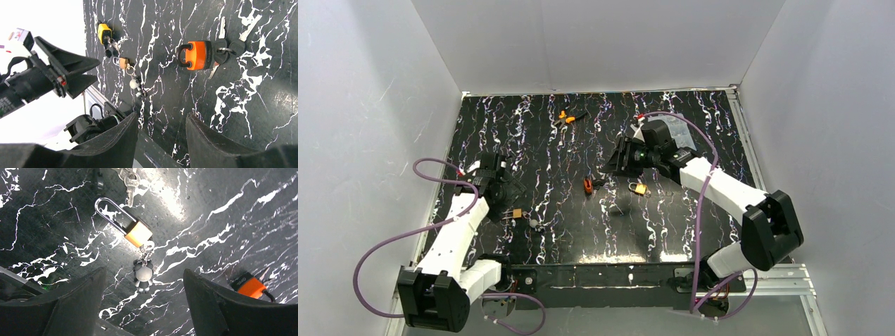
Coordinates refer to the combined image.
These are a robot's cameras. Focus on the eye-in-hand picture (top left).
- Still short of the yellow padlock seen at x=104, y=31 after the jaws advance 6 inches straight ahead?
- yep
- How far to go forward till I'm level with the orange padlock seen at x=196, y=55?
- 11.8 centimetres
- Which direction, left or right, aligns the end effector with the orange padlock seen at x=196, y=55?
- right
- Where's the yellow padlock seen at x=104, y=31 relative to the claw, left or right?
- left
